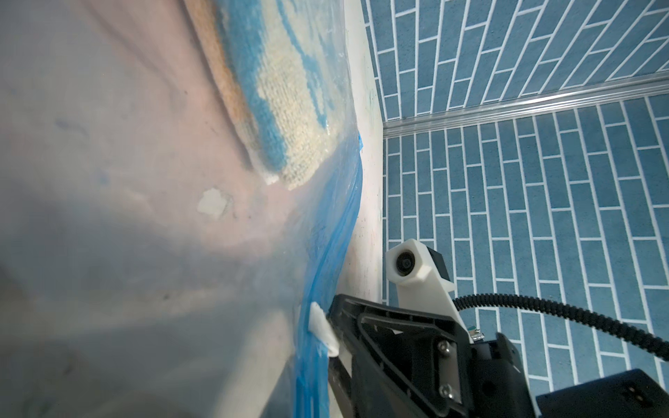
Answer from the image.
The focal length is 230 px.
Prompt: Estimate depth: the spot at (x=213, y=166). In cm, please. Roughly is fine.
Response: 8 cm

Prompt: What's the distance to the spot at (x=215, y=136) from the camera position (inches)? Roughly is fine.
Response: 3 in

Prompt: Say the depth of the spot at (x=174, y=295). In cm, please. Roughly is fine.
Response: 7 cm

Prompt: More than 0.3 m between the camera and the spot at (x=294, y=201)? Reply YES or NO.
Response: NO

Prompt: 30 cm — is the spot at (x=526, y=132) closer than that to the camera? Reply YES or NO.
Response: NO

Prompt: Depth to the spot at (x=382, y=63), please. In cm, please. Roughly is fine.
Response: 52 cm

